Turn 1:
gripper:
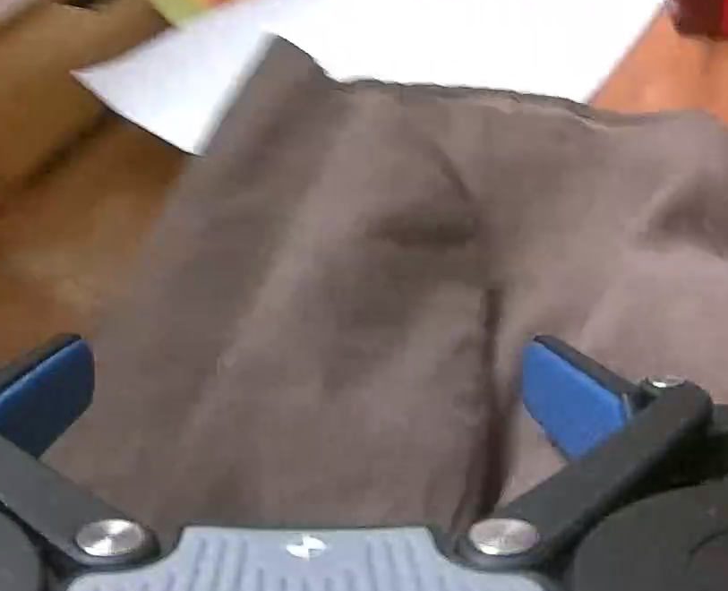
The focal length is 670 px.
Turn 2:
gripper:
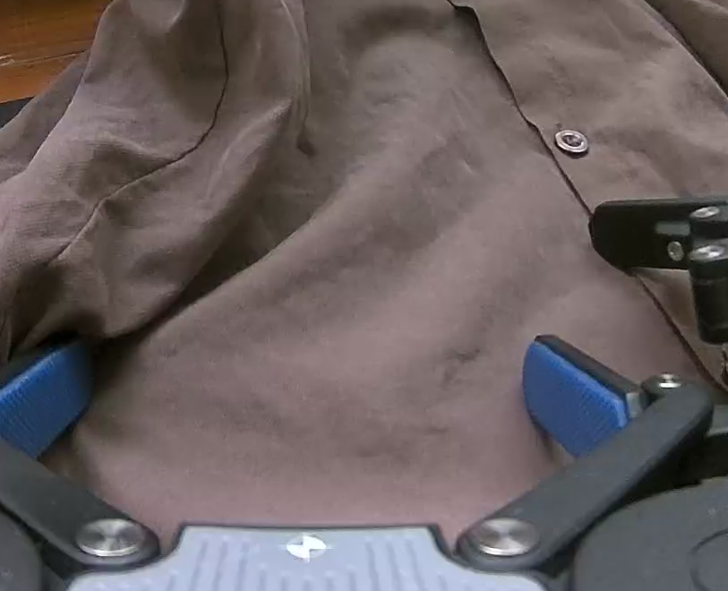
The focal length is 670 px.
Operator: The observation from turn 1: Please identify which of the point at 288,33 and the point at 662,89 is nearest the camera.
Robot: The point at 662,89 is closest.
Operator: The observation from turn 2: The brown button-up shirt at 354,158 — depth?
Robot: Roughly 17.9 centimetres.
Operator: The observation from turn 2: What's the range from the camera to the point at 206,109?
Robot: Its depth is about 15.4 centimetres.
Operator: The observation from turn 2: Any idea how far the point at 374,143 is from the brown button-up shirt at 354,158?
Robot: I'd say 0.8 centimetres.
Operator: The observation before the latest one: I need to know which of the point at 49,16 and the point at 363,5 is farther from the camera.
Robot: the point at 363,5
